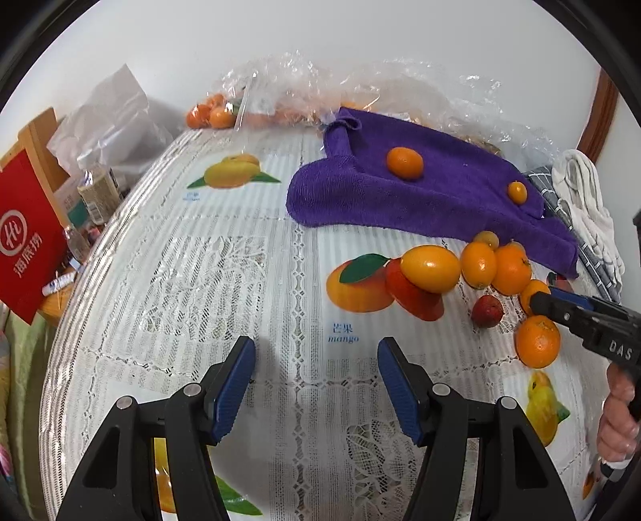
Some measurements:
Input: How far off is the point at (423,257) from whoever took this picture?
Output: 14.4cm.
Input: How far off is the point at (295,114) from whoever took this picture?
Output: 26.8cm.
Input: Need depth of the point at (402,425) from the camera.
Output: 7.3cm.
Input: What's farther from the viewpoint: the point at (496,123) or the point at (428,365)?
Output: The point at (496,123).
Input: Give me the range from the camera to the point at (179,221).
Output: 17.1cm.
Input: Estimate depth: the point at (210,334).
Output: 12.4cm.
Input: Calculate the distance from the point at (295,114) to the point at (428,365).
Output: 31.3cm.
